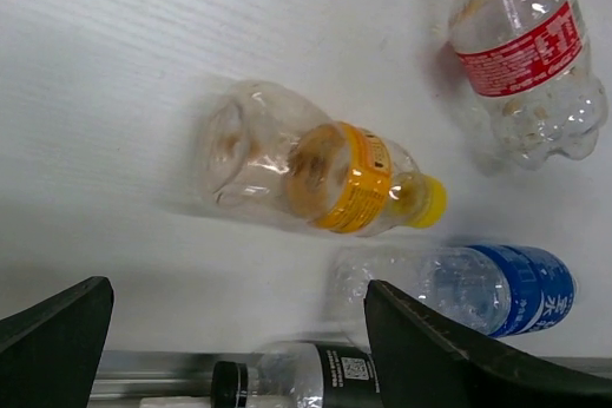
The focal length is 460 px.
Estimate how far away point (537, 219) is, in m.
0.364
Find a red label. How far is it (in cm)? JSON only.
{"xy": [506, 70], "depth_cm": 24.8}
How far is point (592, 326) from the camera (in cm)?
45.0
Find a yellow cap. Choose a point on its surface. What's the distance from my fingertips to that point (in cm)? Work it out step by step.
Where the fingertips would meet: at (236, 289), depth ≈ 14.9 cm
Yellow cap: at (435, 203), depth ≈ 26.6 cm
Ahead = object depth - fingertip depth = 26.6 - 14.9 = 11.7 cm
Right of the fingertips ≈ 11.1 cm
Down from the fingertips ≈ -3.6 cm
Distance = sqrt(ahead^2 + right^2 + down^2) = sqrt(11.7^2 + 11.1^2 + (-3.6)^2) = 16.5 cm
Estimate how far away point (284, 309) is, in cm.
29.6
